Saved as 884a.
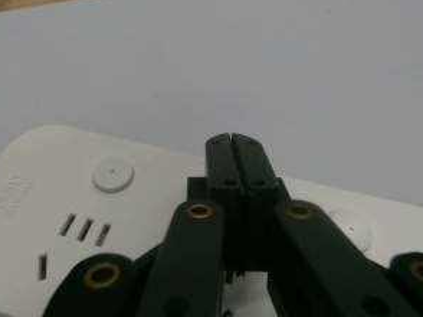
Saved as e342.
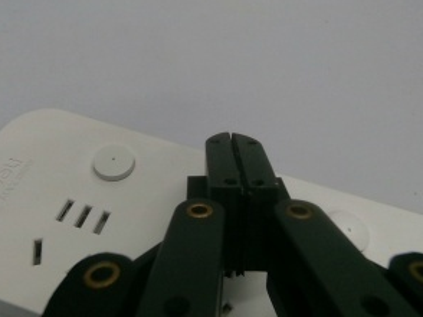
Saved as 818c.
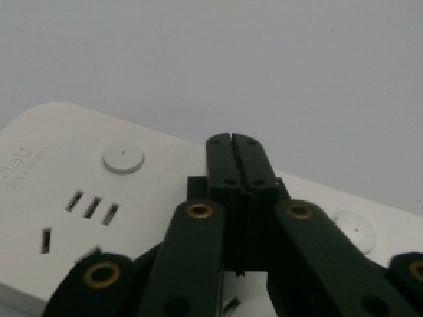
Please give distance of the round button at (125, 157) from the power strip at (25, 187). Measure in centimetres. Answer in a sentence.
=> Measured in 3D, the distance from the round button at (125, 157) to the power strip at (25, 187) is 3.3 cm.
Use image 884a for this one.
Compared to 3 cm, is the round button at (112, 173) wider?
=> No
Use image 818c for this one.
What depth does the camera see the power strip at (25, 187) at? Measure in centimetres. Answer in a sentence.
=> Along the camera's viewing axis, the power strip at (25, 187) is 10.0 cm out.
